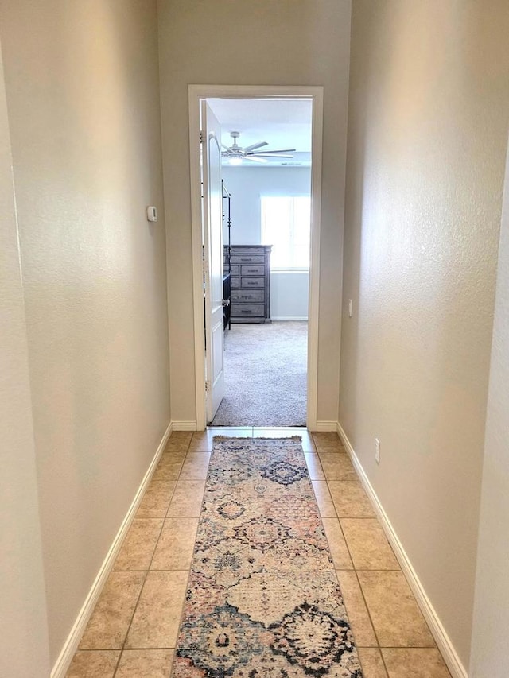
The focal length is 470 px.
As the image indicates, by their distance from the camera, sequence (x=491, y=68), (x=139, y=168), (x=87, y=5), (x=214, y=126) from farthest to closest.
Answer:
(x=214, y=126) > (x=139, y=168) > (x=87, y=5) > (x=491, y=68)

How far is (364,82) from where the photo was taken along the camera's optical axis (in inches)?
104

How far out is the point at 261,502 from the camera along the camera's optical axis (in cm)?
247

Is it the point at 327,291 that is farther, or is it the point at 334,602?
the point at 327,291

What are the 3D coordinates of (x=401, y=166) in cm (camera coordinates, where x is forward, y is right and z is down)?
(199, 62, -73)

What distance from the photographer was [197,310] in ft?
11.0

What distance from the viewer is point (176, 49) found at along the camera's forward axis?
3006 mm

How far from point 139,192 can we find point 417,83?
4.79ft

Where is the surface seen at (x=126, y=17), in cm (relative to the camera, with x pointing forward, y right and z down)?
(229, -63, -158)

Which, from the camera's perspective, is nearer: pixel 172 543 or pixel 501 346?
pixel 501 346

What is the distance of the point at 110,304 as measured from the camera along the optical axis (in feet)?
6.57

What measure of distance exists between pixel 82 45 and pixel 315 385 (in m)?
2.48

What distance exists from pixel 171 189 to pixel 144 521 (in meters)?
2.11

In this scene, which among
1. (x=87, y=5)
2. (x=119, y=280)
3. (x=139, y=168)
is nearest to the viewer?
(x=87, y=5)

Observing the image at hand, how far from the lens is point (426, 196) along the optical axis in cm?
170

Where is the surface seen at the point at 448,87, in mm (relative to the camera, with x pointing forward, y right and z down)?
(1504, 627, -810)

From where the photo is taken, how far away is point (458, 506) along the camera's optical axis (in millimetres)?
1440

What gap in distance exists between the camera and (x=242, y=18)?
2.98 metres

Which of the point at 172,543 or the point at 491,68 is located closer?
the point at 491,68

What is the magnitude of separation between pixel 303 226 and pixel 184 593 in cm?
744

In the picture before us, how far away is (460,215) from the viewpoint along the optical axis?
1.42 meters

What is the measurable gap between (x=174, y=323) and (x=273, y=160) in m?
5.25

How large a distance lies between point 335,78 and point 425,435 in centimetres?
246
